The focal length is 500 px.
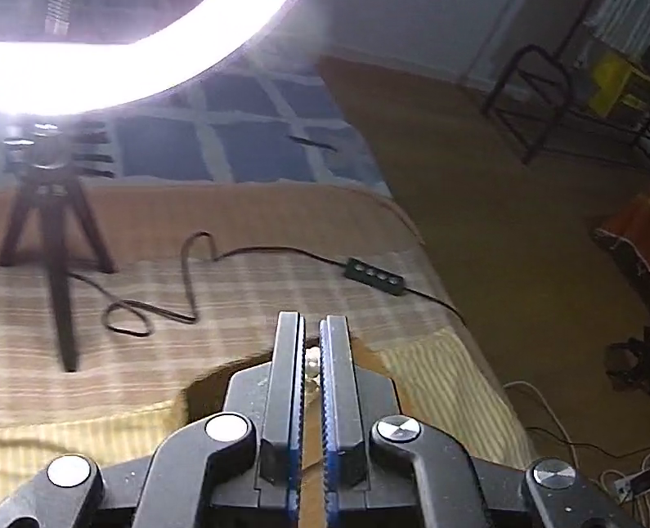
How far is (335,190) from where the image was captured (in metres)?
0.665

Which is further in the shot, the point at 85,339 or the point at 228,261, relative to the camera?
the point at 228,261

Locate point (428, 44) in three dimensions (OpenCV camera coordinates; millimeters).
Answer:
(436, -892, 1903)

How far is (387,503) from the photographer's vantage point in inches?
2.76

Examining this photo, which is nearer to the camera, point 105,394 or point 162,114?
point 105,394

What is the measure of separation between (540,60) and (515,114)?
0.306 meters

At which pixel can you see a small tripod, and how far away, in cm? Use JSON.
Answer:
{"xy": [54, 241], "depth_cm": 32.2}

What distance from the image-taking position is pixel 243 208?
1.887 ft

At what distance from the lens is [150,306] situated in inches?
17.39

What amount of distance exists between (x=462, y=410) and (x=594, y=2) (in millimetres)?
1693

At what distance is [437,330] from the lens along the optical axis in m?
0.557

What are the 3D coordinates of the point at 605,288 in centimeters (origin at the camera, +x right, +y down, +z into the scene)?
(89.6, 10.3, 144.0)

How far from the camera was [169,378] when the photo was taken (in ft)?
1.334

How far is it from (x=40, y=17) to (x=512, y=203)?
5.086ft

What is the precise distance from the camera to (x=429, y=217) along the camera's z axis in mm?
1332

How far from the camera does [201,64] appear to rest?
26.6 cm

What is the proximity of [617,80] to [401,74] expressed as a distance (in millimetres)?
953

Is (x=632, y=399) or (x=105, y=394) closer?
(x=105, y=394)
